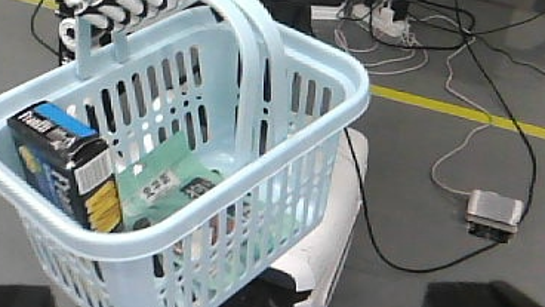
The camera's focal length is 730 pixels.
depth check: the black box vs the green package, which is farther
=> Between the black box and the green package, the greater distance from the camera belongs to the green package.
